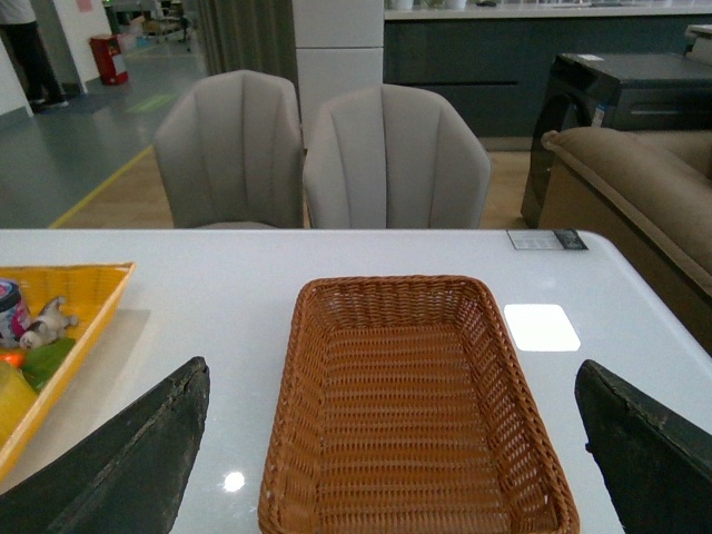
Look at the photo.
Distance from the end of the fingers to the basket near (290, 402), please. (Unit: cm) Reply in plain English.
That's about 34.5 cm.
